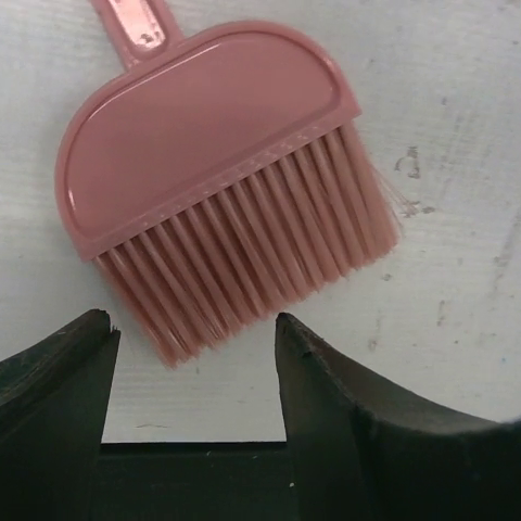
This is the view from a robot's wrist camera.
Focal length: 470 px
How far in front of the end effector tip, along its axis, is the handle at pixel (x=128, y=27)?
The handle at pixel (x=128, y=27): 8.7 centimetres.
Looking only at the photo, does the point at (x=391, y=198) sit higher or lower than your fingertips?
In the photo, the point at (x=391, y=198) appears higher than the fingertips.
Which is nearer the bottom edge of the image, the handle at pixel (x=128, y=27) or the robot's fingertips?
The robot's fingertips are closer to the bottom edge than the handle at pixel (x=128, y=27).
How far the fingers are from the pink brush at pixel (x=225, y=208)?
5.3 centimetres, roughly.
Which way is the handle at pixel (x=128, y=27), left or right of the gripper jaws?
Left for the handle at pixel (x=128, y=27).
